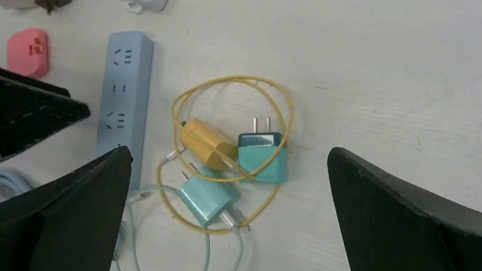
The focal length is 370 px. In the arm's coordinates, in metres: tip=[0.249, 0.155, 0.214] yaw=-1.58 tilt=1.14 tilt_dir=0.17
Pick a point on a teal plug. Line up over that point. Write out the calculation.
Teal plug: pixel (262, 156)
Where the gripper would land: (310, 180)
Offset right in the picture ≈ -0.036 m
Offset up in the picture ≈ 0.021 m
Picture right, in the arm's axes = (cos(yaw), sin(yaw)) = (cos(-1.58), sin(-1.58)) = (-0.009, -1.000)
Picture up, in the arm's axes = (-sin(yaw), cos(yaw)) = (1.000, -0.009)
Move = offset right × picture right + offset up × picture up = -0.036 × (-0.009, -1.000) + 0.021 × (1.000, -0.009) = (0.021, 0.036) m
Target = tip + move = (0.249, 0.155) + (0.021, 0.036) = (0.270, 0.191) m
Length of the move = √(0.021² + 0.036²) = 0.042 m
Already lined up (within 0.02 m)? 0.042 ≥ 0.02, so no
